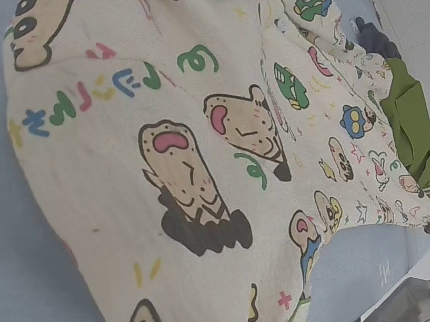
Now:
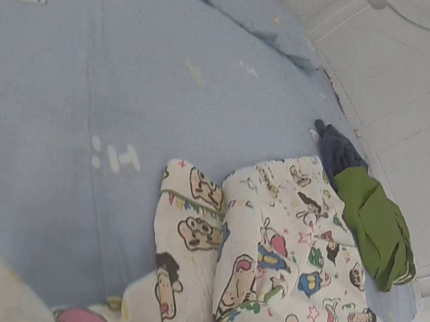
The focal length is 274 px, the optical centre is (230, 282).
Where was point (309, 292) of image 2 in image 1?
[352, 134]
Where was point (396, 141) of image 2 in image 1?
out of view
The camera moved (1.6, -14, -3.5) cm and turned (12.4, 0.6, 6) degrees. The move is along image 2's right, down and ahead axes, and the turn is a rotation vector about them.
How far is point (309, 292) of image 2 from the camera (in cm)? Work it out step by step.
In image 1: (352, 134)
Lens distortion: too large to triangulate
Depth by eye ≈ 36.5 cm
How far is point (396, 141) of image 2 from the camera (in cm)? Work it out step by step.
In image 1: out of view, so can't triangulate
Depth by eye ≈ 90.8 cm
